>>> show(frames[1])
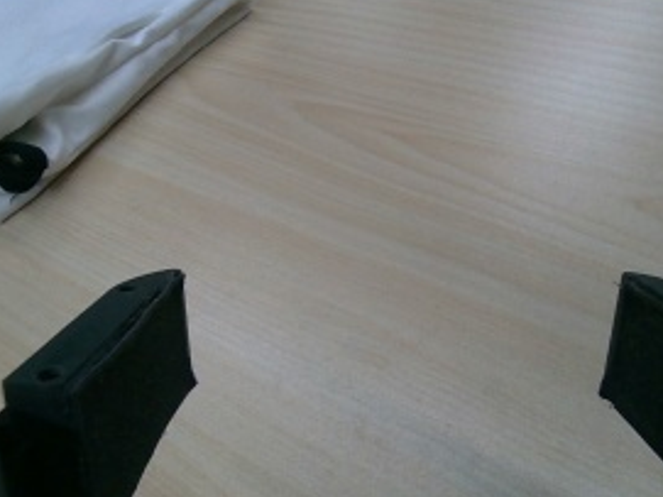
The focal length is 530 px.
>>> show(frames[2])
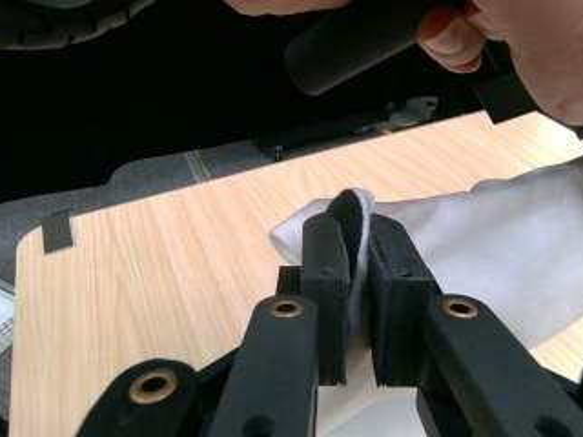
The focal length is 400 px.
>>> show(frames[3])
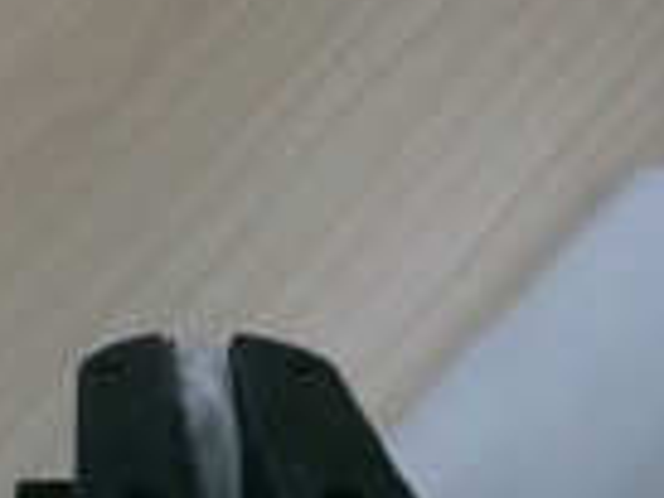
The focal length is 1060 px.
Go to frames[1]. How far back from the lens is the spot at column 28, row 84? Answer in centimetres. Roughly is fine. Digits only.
22
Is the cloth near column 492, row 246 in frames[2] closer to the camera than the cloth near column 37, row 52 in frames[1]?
Yes
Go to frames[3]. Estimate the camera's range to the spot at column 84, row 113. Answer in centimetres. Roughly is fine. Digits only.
30
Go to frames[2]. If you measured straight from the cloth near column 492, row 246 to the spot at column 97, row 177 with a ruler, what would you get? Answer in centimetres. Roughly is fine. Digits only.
131
